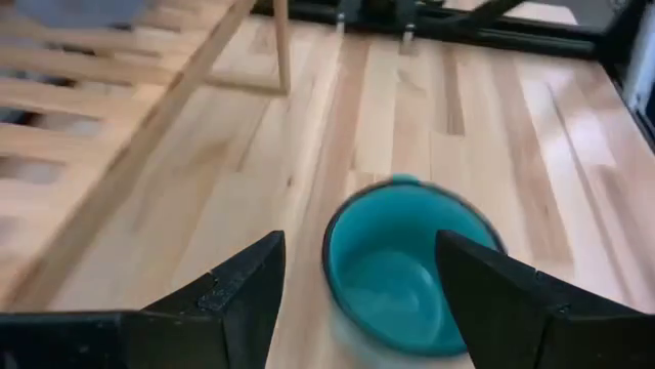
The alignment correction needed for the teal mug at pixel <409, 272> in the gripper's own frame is 2 in right and 4 in down.
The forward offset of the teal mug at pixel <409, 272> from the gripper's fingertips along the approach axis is 6 in.
